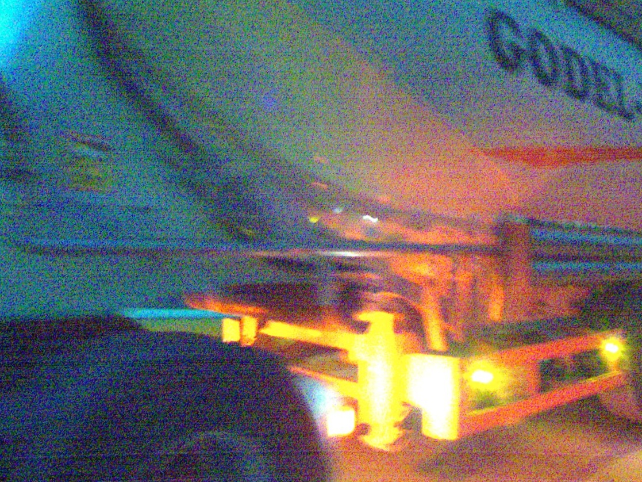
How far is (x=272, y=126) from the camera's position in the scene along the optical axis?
313cm

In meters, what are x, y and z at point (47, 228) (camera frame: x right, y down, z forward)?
(-1.30, -0.05, 2.79)

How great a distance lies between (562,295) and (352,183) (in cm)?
258

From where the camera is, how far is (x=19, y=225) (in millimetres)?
2727

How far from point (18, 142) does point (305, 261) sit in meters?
1.51

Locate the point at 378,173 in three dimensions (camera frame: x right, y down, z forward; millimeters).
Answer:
(329, -362, 3217)

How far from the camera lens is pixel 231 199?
288cm

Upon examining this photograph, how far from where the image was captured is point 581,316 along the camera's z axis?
16.4 ft

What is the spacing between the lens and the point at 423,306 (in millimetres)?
3661

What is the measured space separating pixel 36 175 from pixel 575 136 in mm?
3318

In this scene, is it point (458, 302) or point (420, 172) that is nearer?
point (420, 172)

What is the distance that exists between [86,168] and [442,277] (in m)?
2.25

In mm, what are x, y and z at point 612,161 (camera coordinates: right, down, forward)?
(2253, -587, 4296)

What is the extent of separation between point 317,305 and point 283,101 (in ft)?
4.59

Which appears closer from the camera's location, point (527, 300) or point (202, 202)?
point (202, 202)

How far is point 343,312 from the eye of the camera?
360 cm

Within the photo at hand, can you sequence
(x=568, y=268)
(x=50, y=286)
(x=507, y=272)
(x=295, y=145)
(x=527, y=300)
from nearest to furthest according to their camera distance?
(x=50, y=286)
(x=295, y=145)
(x=568, y=268)
(x=507, y=272)
(x=527, y=300)

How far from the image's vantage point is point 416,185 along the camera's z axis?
3.30m

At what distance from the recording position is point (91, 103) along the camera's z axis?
2.58 meters

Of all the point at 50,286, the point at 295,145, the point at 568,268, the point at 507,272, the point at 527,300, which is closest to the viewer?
the point at 50,286

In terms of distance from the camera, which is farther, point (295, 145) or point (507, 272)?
point (507, 272)

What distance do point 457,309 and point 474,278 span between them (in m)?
0.24

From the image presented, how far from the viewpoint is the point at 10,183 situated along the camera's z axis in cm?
292
